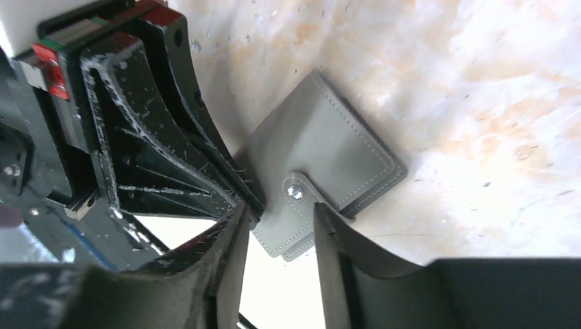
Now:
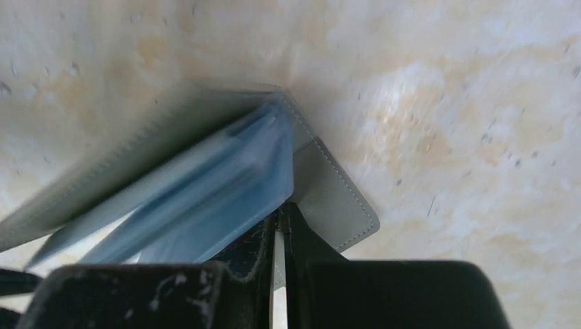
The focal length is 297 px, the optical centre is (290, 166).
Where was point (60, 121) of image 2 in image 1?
[222, 75]
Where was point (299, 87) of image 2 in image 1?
[415, 79]
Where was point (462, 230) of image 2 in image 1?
[549, 253]
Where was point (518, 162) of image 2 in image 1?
out of view
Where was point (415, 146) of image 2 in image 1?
[512, 152]
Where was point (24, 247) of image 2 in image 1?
hidden
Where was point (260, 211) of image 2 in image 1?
moved
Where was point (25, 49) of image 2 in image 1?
[221, 21]
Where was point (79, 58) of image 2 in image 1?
[253, 32]
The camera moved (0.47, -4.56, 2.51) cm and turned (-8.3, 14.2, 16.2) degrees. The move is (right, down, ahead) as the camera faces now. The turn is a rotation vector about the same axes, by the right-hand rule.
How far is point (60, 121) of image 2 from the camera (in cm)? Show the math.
Match in image 1: (222, 75)
Lens distortion: small
Corrected for the turn = (222, 75) rotated by (8.3, -14.2, -16.2) degrees = (98, 51)
Parallax in y = 51 − 121 = -70 px
Pixels from centre = 51 − 166 = -115 px
Depth = (focal length × move down − pixels from centre × move ahead) ÷ parallax = (297 × (-4.56) − (-115) × 2.51) ÷ (-70) = (-1354.32 − (-288.65)) ÷ (-70) = -1065.67 ÷ (-70) = 15.2 cm
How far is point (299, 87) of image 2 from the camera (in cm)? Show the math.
Match in image 1: (415, 79)
Lens distortion: small
Corrected for the turn = (415, 79) rotated by (8.3, -14.2, -16.2) degrees = (306, 15)
Parallax in y = 15 − 87 = -72 px
Pixels from centre = 15 − 166 = -151 px
Depth = (focal length × move down − pixels from centre × move ahead) ÷ parallax = (297 × (-4.56) − (-151) × 2.51) ÷ (-72) = (-1354.32 − (-379.01)) ÷ (-72) = -975.31 ÷ (-72) = 13.5 cm
